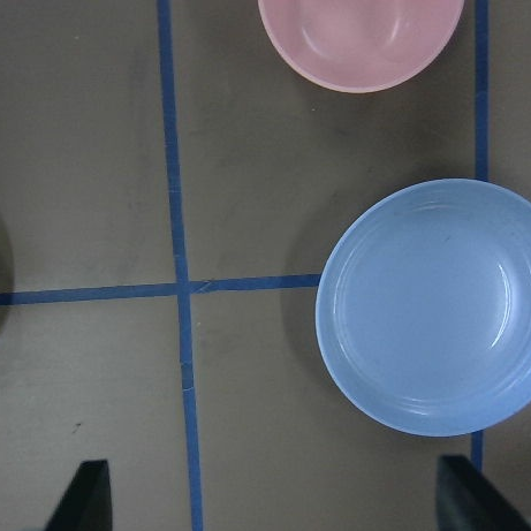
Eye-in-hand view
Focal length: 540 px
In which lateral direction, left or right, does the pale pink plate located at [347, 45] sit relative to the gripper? right
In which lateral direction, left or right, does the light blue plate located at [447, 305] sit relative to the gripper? right
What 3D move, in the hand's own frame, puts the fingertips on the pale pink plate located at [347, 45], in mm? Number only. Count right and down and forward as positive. (74, -202, 263)
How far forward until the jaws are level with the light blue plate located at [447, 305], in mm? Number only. 270
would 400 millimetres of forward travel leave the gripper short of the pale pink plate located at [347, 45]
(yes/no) No.
